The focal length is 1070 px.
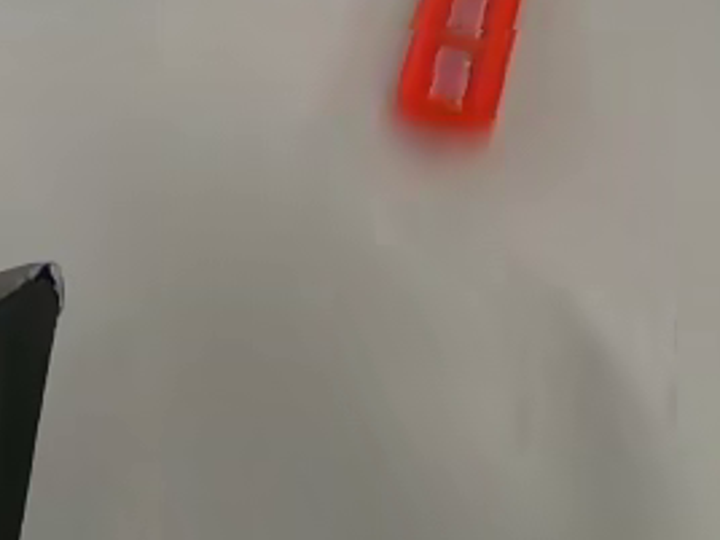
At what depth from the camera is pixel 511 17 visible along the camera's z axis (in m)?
0.186

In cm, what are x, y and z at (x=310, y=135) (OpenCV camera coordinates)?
(-0.9, -2.3, 18.5)

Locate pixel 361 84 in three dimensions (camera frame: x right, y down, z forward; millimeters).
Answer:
(0, -33, 189)

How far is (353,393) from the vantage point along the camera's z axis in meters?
0.166

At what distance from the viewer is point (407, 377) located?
0.552 ft

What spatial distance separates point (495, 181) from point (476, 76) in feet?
0.060

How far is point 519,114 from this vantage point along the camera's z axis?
7.43 inches

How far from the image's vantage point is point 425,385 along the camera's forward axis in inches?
6.62

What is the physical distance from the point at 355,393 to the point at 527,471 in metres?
0.029

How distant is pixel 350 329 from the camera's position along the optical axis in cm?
17.1

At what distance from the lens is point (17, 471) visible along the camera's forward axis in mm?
90

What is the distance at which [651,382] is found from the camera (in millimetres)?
170

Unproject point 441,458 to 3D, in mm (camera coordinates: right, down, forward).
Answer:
(12, 29, 164)

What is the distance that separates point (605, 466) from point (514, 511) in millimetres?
16

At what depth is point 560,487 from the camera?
16.3 cm

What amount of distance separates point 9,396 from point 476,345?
9.8 cm
